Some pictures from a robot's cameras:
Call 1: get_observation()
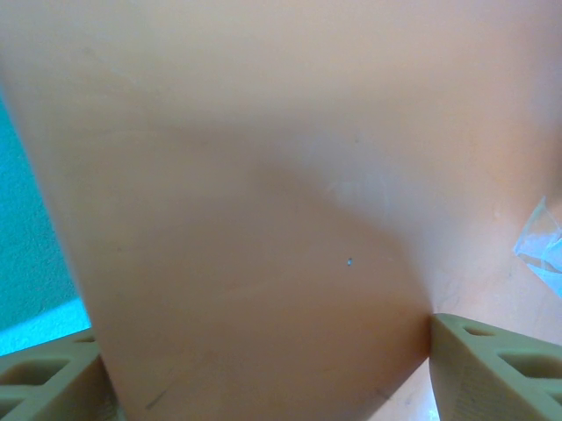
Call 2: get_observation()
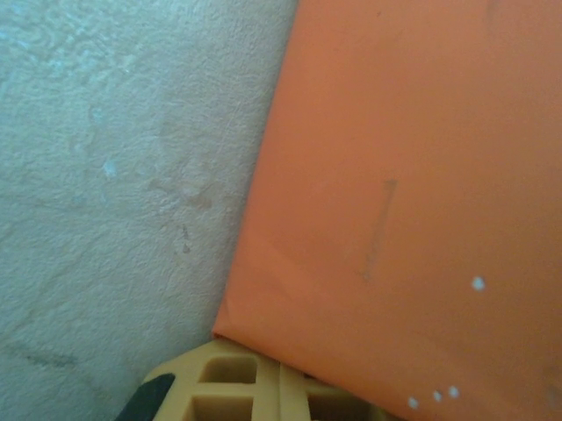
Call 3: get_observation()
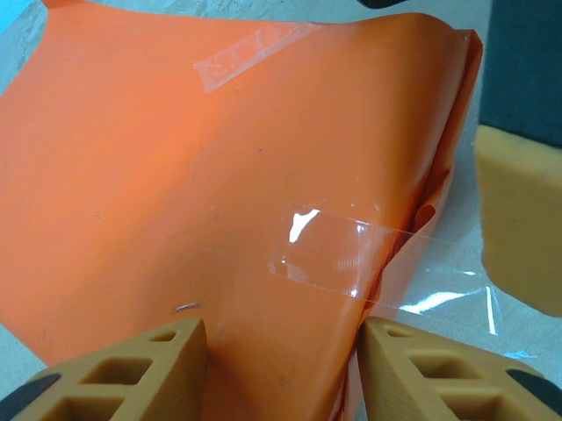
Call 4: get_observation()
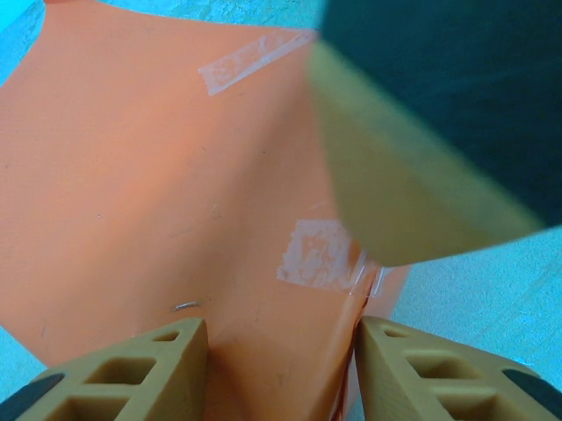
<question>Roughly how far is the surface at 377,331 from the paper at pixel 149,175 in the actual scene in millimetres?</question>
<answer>89 mm</answer>
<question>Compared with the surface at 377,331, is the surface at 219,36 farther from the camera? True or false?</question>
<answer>True</answer>
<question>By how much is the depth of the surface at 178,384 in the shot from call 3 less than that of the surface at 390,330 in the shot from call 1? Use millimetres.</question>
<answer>23 mm</answer>
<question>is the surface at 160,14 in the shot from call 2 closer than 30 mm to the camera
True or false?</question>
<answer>False</answer>
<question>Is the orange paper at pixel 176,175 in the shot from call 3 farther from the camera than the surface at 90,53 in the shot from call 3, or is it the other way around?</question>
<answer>The surface at 90,53 in the shot from call 3</answer>
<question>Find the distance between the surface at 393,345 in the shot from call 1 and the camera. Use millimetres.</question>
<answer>94 mm</answer>
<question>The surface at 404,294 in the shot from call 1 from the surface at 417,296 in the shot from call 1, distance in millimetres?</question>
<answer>5 mm</answer>
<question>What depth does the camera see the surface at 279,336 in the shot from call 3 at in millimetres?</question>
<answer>85 mm</answer>
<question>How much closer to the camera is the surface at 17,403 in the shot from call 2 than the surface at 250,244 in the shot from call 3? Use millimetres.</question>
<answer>38 mm</answer>
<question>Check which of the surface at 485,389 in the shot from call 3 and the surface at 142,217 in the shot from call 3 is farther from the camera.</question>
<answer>The surface at 142,217 in the shot from call 3</answer>
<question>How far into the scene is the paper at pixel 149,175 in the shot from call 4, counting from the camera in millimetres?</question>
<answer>121 mm</answer>
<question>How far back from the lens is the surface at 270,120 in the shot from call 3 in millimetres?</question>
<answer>111 mm</answer>
